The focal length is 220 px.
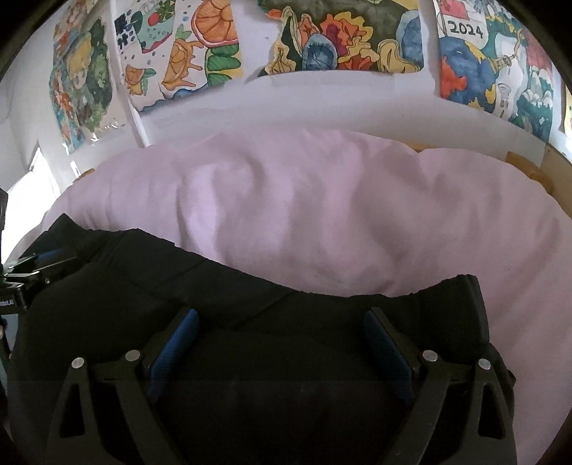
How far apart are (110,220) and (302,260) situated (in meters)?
0.227

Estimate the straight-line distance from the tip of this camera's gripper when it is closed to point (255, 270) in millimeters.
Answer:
35

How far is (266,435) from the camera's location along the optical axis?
6.1 cm

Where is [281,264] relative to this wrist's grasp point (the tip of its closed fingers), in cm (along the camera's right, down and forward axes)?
(-0.2, -2.6, 1.6)

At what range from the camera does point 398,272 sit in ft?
0.393

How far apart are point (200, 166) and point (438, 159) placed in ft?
0.832

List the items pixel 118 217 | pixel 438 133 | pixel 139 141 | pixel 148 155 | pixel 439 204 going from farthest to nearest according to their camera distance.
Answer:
pixel 139 141
pixel 148 155
pixel 438 133
pixel 118 217
pixel 439 204

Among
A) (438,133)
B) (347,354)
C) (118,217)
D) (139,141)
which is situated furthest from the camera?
(139,141)

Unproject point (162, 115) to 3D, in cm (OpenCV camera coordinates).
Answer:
(-23.5, -26.0, 32.2)

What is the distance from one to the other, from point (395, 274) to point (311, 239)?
0.063 meters

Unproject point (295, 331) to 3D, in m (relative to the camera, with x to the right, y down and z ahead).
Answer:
(0.007, 0.044, 0.110)

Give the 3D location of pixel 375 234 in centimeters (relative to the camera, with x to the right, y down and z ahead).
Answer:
(6.4, -0.9, 14.1)

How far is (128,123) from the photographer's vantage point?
345mm

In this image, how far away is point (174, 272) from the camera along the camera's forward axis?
135 mm

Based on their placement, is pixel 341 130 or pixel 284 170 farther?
pixel 341 130

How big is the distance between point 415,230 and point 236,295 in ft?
0.408

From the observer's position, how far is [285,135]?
9.36 inches

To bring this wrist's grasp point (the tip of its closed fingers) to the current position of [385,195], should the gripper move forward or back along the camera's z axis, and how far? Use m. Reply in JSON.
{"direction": "forward", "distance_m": 0.030}

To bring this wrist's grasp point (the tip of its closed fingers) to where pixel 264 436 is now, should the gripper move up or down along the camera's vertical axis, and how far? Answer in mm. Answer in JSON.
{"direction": "down", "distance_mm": 36}

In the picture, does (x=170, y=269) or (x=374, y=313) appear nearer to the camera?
(x=374, y=313)

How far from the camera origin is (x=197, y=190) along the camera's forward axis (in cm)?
20.4

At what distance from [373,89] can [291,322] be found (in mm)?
302

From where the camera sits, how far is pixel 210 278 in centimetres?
13.5

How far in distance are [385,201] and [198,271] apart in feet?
0.483

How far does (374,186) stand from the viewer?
169 mm

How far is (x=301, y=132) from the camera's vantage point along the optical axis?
0.237m
